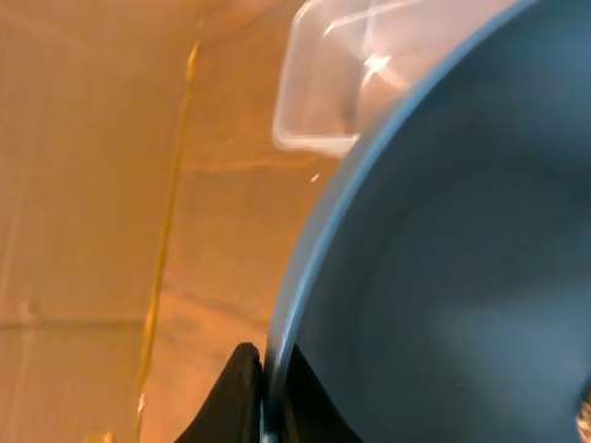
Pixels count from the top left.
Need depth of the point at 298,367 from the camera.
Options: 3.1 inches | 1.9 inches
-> 3.1 inches
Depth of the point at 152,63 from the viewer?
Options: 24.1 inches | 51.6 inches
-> 24.1 inches
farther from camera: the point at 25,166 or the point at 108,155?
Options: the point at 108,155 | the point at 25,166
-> the point at 108,155
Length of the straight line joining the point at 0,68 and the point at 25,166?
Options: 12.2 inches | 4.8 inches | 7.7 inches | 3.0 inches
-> 4.8 inches
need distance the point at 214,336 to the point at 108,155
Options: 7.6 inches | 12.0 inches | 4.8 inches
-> 12.0 inches
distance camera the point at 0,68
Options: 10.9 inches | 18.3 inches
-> 18.3 inches
